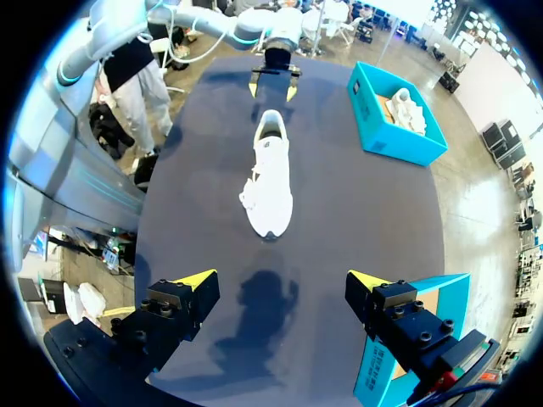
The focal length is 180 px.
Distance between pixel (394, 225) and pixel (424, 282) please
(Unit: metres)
0.192 m
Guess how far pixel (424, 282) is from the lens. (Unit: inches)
About 13.3 in.
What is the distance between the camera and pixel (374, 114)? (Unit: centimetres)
Its depth is about 41.4 cm.
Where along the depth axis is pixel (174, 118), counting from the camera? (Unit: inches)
Roughly 55.4 in from the viewpoint.
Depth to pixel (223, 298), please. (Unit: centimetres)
Estimated at 35.9 cm.
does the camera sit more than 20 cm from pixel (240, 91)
yes
